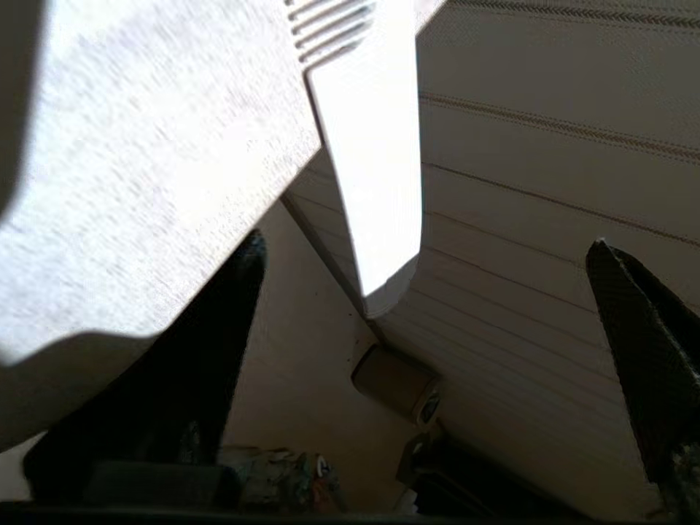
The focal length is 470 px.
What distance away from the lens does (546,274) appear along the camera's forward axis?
2.226 feet

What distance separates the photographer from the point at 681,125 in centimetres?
37.8

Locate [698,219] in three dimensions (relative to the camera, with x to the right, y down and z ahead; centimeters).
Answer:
(34.8, -4.3, 44.0)

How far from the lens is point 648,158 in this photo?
1.387ft

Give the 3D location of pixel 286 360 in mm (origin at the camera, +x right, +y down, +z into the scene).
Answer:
(-178, 278, 1361)

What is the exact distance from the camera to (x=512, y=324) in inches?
34.72

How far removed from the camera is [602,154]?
1.478ft

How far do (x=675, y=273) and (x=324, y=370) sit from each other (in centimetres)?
114.1

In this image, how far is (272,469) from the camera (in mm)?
1479

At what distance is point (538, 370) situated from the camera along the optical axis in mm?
981

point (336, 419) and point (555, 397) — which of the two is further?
point (336, 419)

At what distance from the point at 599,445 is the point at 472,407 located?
527mm

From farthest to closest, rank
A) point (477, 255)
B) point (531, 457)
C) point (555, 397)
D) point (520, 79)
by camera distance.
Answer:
point (531, 457) → point (555, 397) → point (477, 255) → point (520, 79)

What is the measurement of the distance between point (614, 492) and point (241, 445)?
43.80 inches

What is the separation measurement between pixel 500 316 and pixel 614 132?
0.52 meters

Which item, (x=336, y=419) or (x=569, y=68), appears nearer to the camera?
(x=569, y=68)

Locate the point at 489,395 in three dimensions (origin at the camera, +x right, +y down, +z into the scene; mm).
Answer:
(405, 384, 1332)

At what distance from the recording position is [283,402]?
4.648 ft

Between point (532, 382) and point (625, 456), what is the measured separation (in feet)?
0.97

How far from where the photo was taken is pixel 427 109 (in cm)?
55.9

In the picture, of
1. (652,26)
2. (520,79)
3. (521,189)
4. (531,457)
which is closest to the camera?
(652,26)

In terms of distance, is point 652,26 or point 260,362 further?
point 260,362

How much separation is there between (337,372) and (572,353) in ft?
2.93
